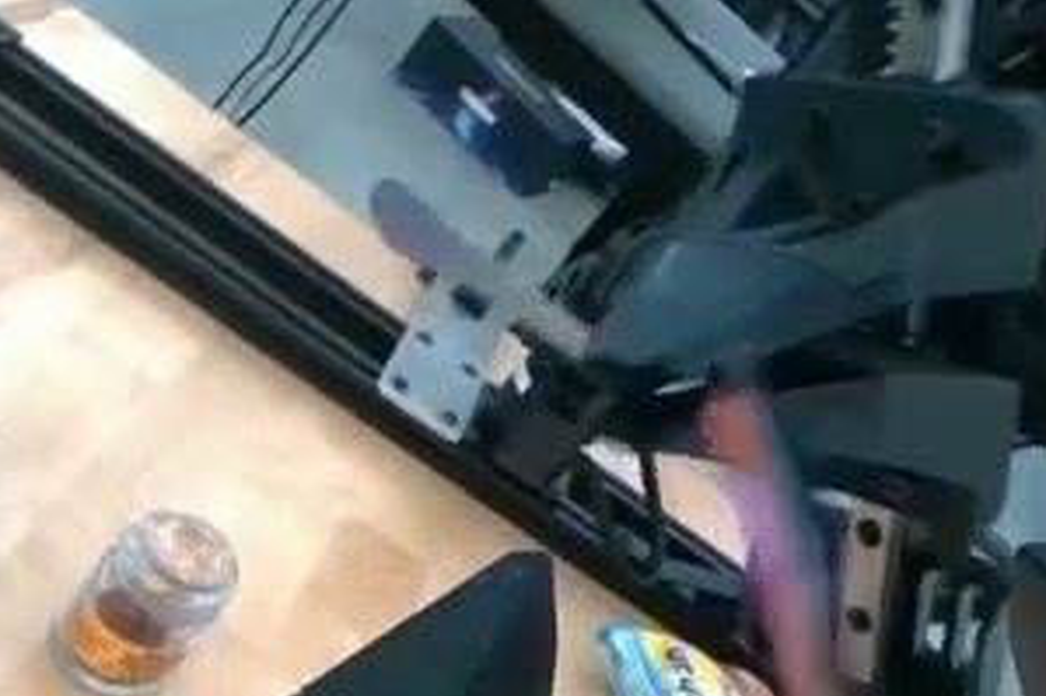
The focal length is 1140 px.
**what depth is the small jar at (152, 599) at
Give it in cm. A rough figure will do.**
35

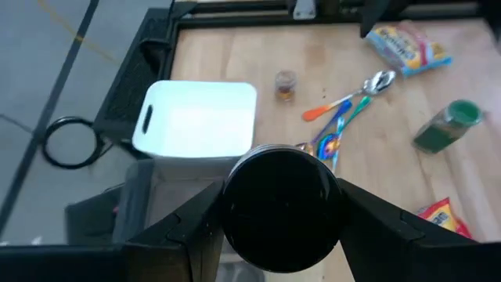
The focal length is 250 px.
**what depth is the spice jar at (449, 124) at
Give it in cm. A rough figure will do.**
38

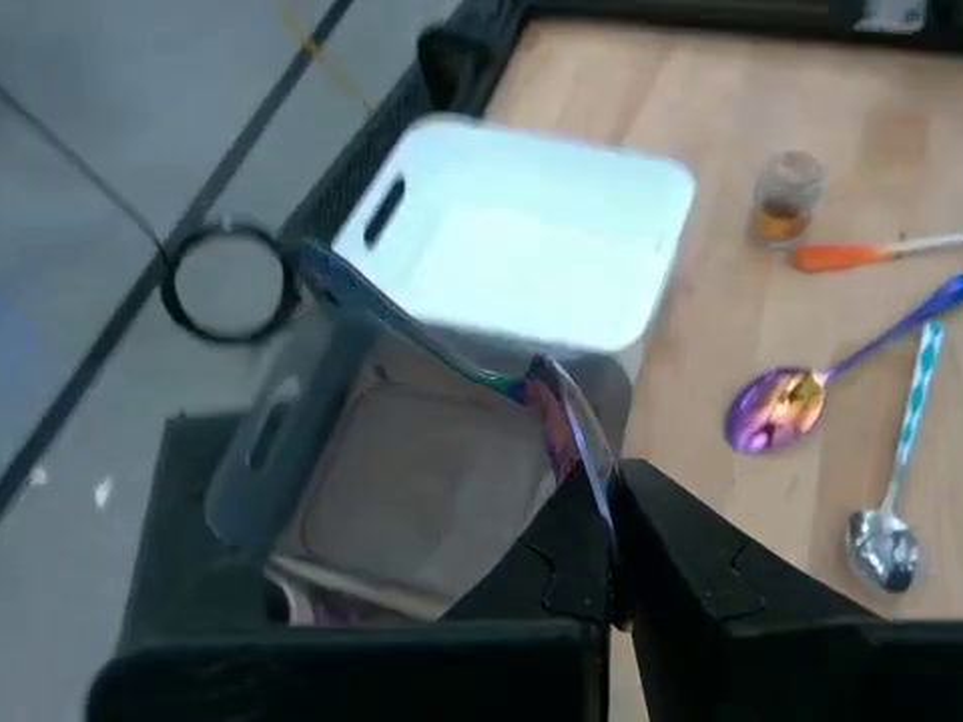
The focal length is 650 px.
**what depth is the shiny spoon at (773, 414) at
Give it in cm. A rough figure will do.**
38

